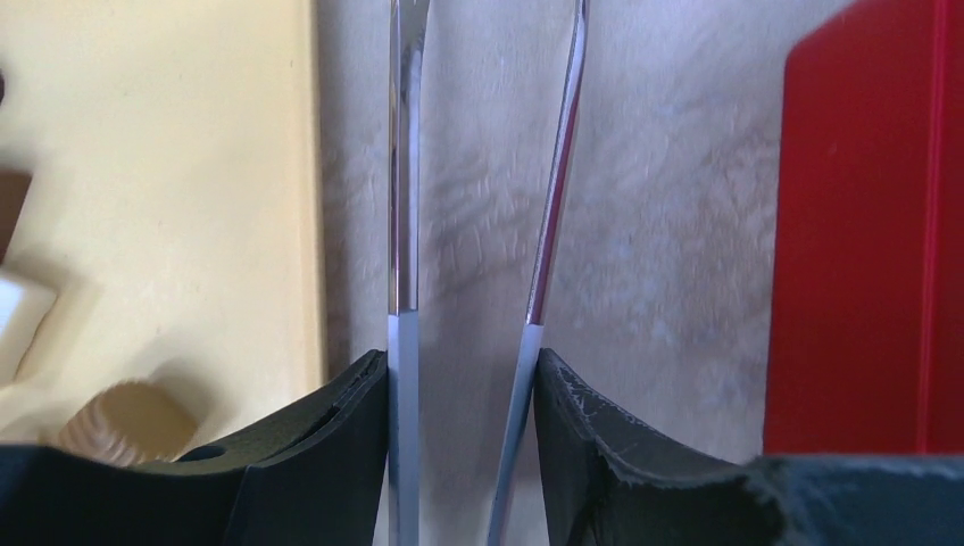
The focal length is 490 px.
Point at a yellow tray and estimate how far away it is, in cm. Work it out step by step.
Position in the image: (158, 110)
Edge pixels: (21, 220), (320, 220)
Apparent size = 320 - 21 = 299 px
Actual size ≈ 9.3 cm
Distance = focal length × actual size / apparent size = 490 × 9.3 / 299 = 15.2 cm
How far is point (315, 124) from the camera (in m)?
0.152
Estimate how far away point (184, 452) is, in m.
0.150
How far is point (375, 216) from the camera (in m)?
0.156
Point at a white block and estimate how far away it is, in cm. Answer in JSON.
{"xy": [28, 298], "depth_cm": 13.9}
